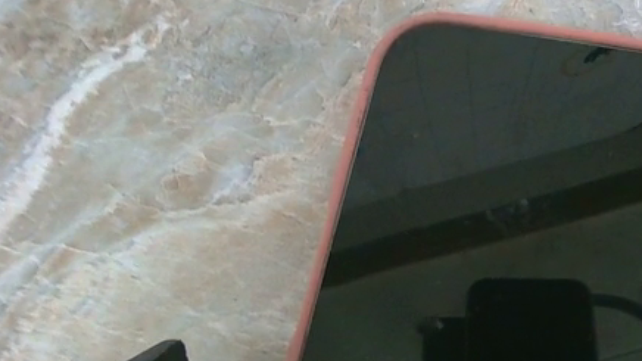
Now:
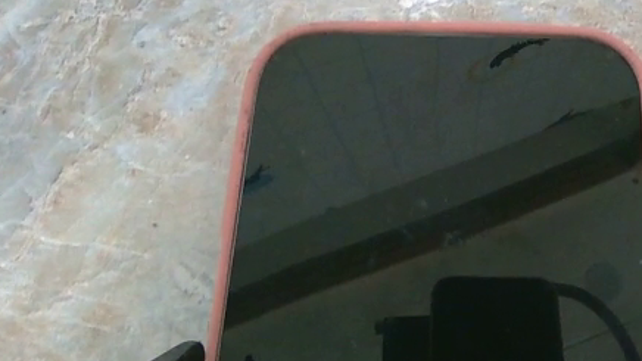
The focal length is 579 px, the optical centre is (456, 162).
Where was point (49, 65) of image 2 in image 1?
out of view
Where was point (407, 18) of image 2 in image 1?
out of view
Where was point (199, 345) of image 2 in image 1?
on the gripper
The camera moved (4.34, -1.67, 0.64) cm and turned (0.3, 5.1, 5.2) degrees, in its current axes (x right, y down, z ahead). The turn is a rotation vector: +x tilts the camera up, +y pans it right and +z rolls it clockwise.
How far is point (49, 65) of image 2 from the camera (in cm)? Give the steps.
Match in image 1: out of view, so can't triangulate
Depth by eye ≈ 11.9 cm
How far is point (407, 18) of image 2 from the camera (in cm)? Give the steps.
Match in image 1: out of view, so can't triangulate
Depth by eye ≈ 11.9 cm
